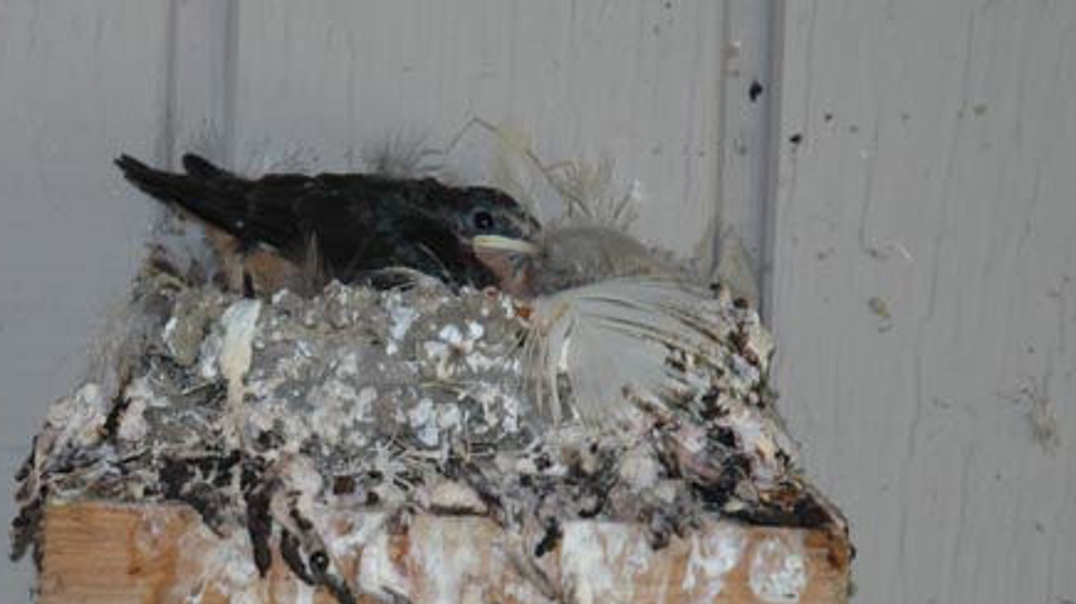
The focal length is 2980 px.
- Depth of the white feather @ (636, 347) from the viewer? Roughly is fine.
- I'd estimate 78 centimetres.
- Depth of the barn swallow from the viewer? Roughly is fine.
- I'd estimate 91 centimetres.
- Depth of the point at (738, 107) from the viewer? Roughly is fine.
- I'd estimate 92 centimetres.
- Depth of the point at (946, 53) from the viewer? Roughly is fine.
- I'd estimate 92 centimetres.
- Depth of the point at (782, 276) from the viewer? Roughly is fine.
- I'd estimate 90 centimetres.
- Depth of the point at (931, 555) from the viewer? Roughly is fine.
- I'd estimate 88 centimetres.
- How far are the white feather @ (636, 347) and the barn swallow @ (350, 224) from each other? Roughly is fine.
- Best guess: 16 centimetres.
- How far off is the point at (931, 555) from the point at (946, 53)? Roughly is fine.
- It's about 16 centimetres.
